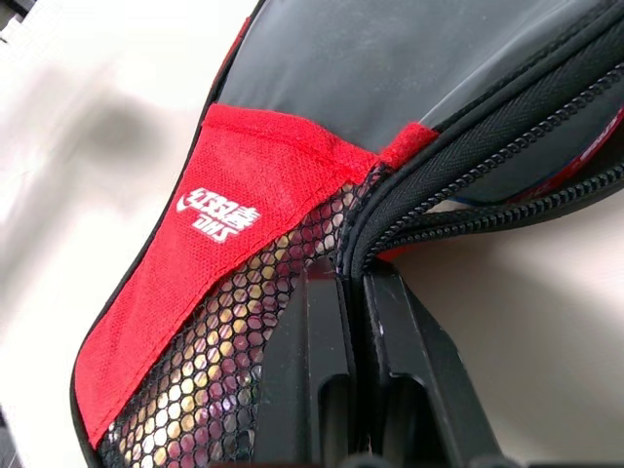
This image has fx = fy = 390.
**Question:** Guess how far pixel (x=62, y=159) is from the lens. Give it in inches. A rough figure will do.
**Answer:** 13 in

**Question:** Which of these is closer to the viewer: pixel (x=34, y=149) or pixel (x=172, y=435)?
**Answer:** pixel (x=172, y=435)

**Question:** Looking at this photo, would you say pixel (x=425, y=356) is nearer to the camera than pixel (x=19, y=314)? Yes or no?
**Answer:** yes

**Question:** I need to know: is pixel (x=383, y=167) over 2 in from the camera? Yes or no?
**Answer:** yes

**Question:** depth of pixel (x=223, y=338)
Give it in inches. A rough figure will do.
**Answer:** 4 in

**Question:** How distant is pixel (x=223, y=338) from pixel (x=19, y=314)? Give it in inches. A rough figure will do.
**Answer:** 9 in

